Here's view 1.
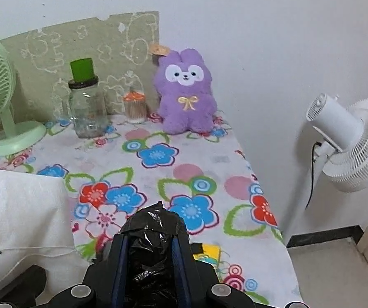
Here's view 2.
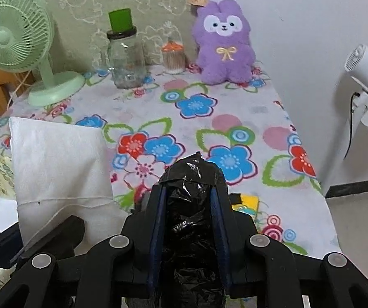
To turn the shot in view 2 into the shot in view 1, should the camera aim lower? No.
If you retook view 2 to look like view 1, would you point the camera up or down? Up.
